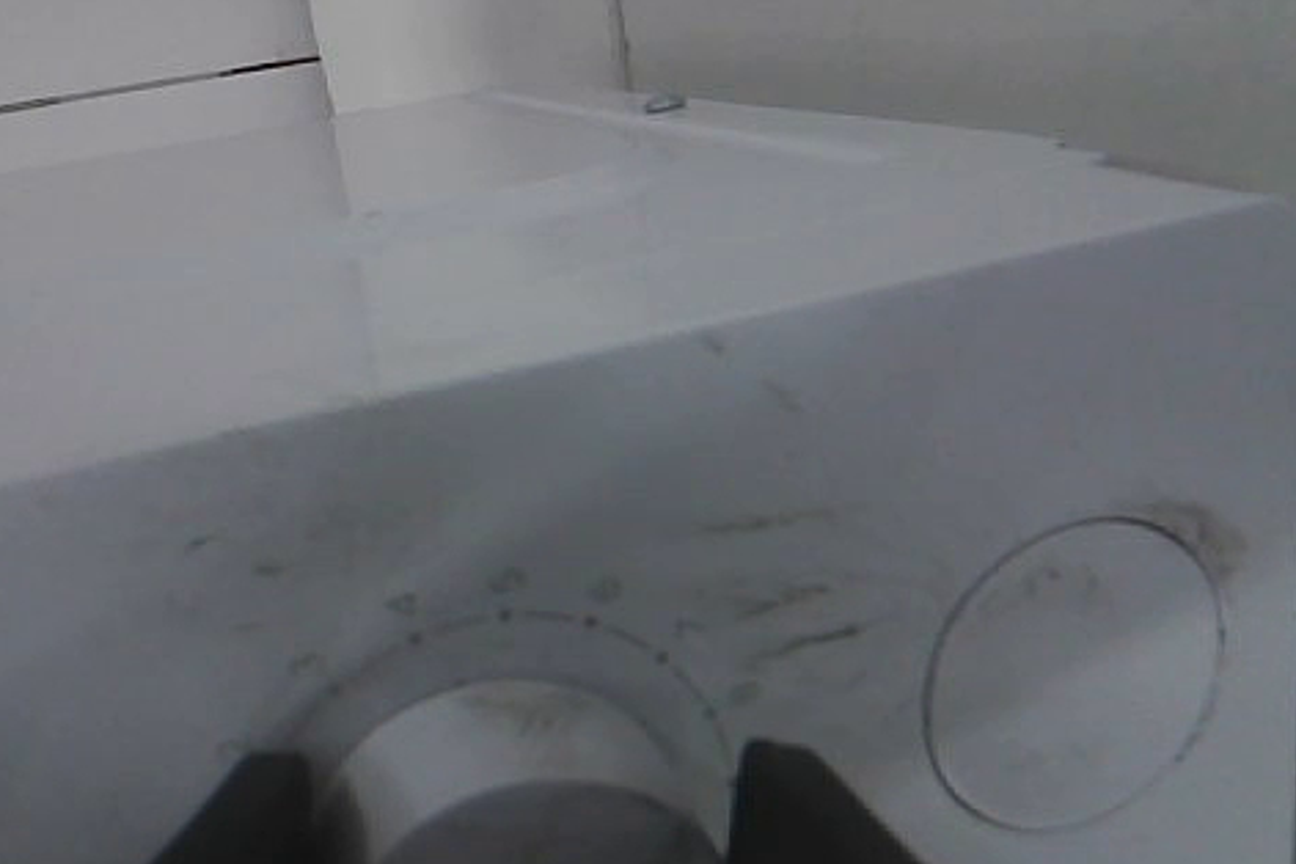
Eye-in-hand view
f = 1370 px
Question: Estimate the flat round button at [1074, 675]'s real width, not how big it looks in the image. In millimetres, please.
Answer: About 35 mm.

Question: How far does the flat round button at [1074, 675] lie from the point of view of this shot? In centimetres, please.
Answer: About 14 cm.

